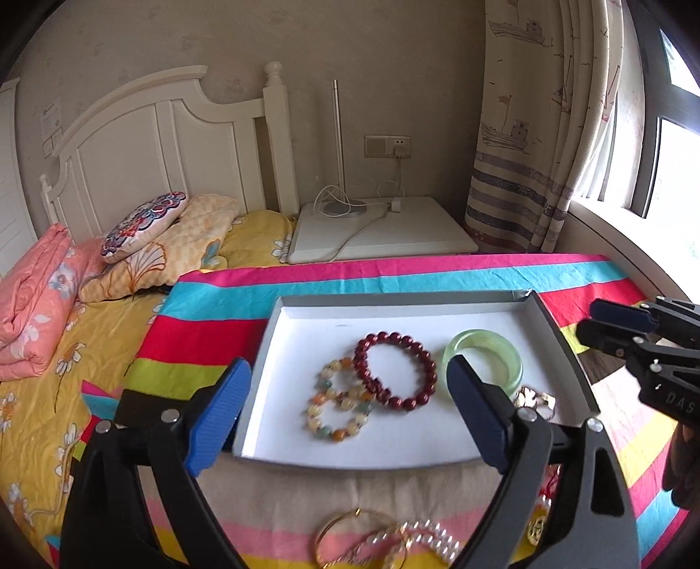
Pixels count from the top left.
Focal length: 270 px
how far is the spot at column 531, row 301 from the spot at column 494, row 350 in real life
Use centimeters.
9.3 centimeters.
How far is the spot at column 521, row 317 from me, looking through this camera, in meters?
0.265 meters.
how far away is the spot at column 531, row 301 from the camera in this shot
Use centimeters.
25.9 centimeters.
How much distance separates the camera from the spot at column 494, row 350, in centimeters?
22.2 centimeters.
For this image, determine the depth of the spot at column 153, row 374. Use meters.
0.224 meters.
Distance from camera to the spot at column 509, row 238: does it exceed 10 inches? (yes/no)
Yes.
